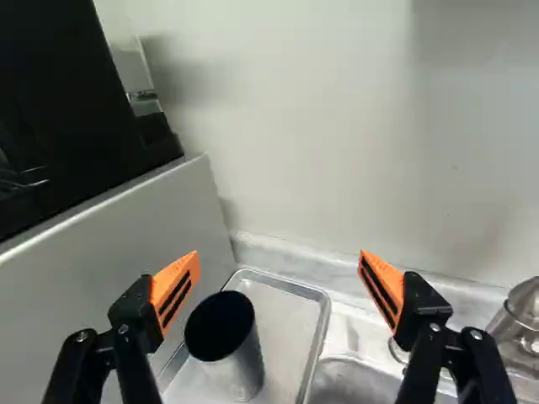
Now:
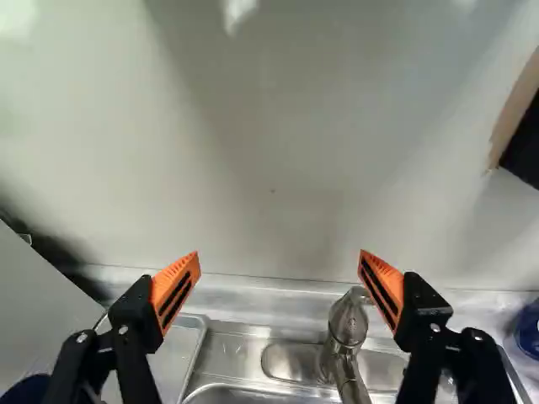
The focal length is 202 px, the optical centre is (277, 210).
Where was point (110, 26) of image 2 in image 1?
[370, 20]
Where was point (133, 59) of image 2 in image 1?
[377, 46]
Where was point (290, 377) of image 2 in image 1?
hidden
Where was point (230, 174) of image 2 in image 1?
[416, 149]
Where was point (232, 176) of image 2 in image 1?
[418, 150]
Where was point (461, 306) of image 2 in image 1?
out of view
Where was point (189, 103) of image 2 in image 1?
[409, 82]
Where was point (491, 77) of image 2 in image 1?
out of view
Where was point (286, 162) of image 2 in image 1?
[483, 140]
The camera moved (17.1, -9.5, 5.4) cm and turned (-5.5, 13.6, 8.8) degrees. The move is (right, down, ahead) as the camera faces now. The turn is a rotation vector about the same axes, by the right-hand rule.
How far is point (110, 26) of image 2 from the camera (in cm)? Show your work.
Match in image 1: (370, 20)
Lens distortion: too large to triangulate
Depth: about 17.6 cm
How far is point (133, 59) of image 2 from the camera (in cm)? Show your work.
Match in image 1: (377, 46)
Lens distortion: small
Without the rotation = (377, 46) rotated by (5.5, -13.6, -8.8) degrees = (302, 15)
Parallax in x = 302 - 133 = 169 px
Pixels from centre = 302 - 277 = 25 px
Depth = (focal length * move right - pixels from centre * move ahead) / parallax = (202 * 17.1 - 25 * 5.4) / 169 = (3454.2 - 135) / 169 = 3319.2 / 169 = 19.6 cm
